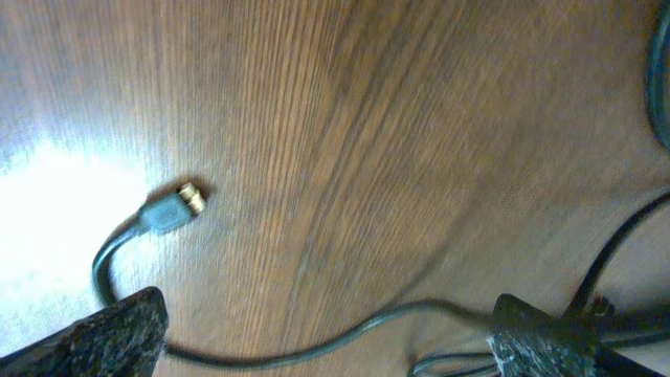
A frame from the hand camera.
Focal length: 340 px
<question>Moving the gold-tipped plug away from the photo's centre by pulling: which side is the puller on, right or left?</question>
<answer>left</answer>
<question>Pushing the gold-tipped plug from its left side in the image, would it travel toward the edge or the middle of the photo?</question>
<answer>the middle</answer>
